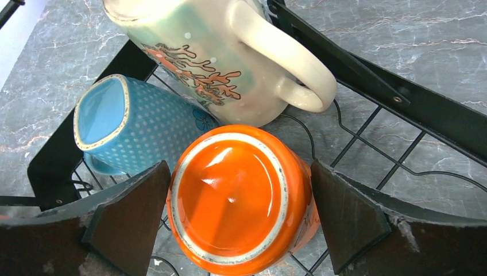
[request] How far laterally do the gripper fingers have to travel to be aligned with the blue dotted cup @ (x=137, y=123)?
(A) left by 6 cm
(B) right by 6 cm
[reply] A
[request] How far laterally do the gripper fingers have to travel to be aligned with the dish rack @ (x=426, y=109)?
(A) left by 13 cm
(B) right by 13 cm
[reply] B
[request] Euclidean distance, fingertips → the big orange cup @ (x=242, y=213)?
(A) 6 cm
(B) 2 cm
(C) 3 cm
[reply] C
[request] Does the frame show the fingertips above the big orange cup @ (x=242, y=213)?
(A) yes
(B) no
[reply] A
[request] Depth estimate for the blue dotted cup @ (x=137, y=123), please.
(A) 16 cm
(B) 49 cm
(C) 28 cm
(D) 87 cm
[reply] A
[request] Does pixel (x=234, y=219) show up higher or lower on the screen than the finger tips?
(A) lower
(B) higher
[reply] A
